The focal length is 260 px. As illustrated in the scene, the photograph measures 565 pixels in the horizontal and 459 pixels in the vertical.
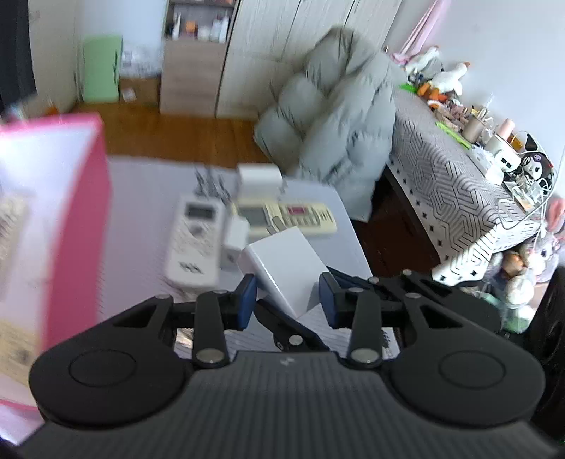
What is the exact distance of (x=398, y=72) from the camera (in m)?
0.830

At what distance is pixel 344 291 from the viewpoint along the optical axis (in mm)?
115

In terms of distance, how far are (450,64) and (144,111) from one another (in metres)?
2.244

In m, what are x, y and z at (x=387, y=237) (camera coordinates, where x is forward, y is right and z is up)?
(0.981, 0.401, -0.073)

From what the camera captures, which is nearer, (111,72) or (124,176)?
(124,176)

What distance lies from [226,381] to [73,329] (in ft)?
0.552

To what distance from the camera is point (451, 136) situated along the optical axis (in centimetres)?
84.1

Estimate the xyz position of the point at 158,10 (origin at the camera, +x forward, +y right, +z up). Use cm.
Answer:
(135.5, -97.3, 158.7)

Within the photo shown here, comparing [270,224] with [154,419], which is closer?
[154,419]

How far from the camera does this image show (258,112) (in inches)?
79.26

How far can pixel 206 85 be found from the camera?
1.742 metres

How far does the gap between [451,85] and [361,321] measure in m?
1.580

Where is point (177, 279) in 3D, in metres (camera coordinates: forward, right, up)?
(0.243, -0.108, -0.061)

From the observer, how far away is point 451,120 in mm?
1000

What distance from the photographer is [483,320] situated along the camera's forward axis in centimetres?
12.0

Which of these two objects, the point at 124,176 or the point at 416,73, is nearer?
the point at 124,176

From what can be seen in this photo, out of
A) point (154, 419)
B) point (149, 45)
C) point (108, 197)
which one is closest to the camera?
point (154, 419)

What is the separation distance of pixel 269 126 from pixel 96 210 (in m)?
0.868

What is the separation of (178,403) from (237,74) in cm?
204.8

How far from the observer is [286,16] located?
143.7 cm

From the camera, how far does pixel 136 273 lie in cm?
24.5

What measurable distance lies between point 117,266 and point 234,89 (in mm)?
1900

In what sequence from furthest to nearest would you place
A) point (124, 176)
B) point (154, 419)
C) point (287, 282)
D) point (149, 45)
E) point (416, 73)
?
point (149, 45) → point (416, 73) → point (124, 176) → point (287, 282) → point (154, 419)
